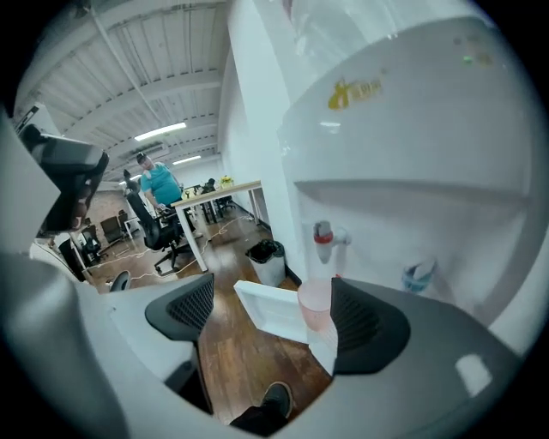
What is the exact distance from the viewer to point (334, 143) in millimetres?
111

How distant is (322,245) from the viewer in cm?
16.6

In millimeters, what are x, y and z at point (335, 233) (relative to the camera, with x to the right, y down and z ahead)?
(93, 24, 187)

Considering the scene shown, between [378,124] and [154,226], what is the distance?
5.952 feet

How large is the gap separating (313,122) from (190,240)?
4.490 ft

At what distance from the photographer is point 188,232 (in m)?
1.114

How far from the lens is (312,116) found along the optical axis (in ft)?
0.390

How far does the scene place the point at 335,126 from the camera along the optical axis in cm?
10.1

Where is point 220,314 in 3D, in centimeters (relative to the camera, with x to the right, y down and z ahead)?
(-37.9, 67.7, 74.9)

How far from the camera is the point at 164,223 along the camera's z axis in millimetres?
1371

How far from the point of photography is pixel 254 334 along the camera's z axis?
591 mm

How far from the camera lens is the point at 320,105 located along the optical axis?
0.339 feet

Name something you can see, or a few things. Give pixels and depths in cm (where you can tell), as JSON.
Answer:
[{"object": "blue tap", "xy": [417, 276]}, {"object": "white water dispenser", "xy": [412, 129]}, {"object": "red tap", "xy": [322, 240], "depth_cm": 16.3}, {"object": "pale pink translucent cup", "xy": [314, 305]}]
